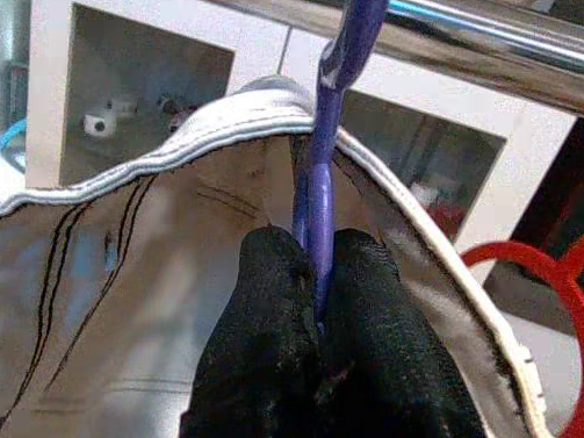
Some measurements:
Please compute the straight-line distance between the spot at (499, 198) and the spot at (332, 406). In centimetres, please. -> about 61.1cm
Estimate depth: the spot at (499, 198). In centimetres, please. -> about 61.4cm
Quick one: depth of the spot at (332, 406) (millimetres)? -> about 65mm
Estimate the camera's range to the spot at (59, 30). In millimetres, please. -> about 624mm
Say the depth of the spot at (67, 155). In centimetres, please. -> about 73.2cm
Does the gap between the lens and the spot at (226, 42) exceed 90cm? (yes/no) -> no
